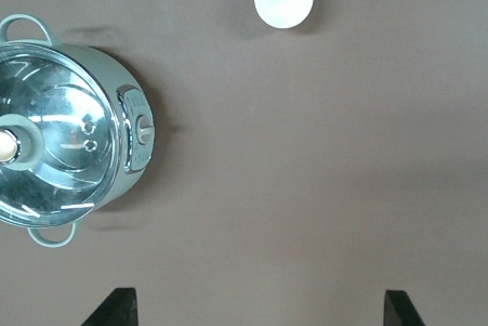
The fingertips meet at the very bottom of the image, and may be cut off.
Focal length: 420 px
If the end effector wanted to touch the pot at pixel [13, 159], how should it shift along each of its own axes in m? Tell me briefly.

It's 0.309 m left, 0.027 m up and 0.324 m forward.

